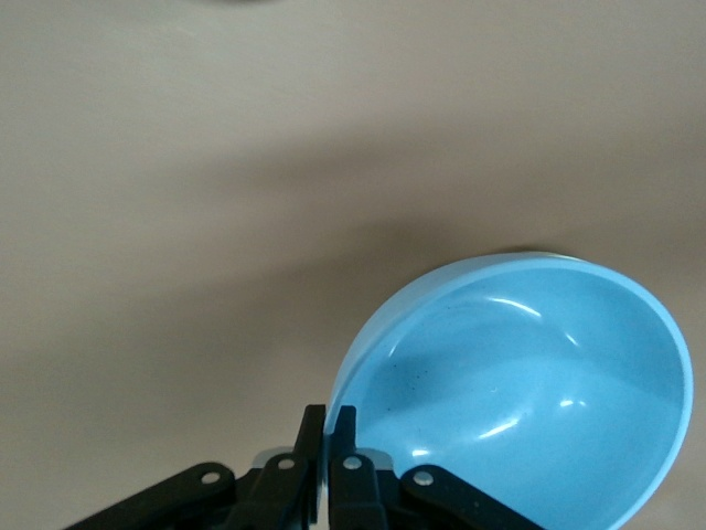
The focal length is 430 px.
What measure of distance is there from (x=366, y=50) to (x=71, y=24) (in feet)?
0.592

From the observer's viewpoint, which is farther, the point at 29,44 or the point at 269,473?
the point at 29,44

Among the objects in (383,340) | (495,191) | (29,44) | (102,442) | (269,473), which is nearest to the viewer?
(269,473)

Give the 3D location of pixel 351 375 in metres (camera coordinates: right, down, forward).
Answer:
(-0.002, 0.039, 0.158)

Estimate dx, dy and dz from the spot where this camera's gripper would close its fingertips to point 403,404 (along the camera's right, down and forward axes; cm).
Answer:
(3.0, -0.5, 1.7)

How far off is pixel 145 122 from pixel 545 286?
263mm

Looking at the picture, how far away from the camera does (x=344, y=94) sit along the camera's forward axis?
0.292m

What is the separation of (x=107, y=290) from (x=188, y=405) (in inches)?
4.71

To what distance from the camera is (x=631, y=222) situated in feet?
1.197

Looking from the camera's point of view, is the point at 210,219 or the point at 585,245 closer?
the point at 210,219

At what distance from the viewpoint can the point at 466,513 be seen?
0.095 m

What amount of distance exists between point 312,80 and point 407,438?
0.757ft

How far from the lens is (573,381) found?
184mm

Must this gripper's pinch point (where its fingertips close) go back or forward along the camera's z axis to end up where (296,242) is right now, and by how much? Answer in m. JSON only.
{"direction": "forward", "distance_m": 0.162}

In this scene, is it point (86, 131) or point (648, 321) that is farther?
point (86, 131)

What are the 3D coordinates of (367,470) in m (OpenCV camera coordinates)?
(0.003, 0.054, 0.115)

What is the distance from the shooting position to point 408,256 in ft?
1.131

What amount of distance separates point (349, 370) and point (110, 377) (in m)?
0.271

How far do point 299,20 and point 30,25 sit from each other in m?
0.159

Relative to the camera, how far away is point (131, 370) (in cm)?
34.1

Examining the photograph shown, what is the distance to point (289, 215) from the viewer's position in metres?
0.317

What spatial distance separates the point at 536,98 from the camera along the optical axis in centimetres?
31.3

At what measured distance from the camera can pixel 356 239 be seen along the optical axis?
333mm

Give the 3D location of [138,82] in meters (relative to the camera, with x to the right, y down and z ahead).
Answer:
(-0.139, -0.120, 0.271)

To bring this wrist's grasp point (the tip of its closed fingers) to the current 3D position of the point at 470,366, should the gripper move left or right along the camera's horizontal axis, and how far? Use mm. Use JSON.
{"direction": "right", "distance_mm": 60}

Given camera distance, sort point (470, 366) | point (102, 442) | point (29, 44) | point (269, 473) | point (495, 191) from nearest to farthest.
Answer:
1. point (269, 473)
2. point (470, 366)
3. point (29, 44)
4. point (495, 191)
5. point (102, 442)

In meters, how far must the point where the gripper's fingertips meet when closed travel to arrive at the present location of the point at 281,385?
0.218
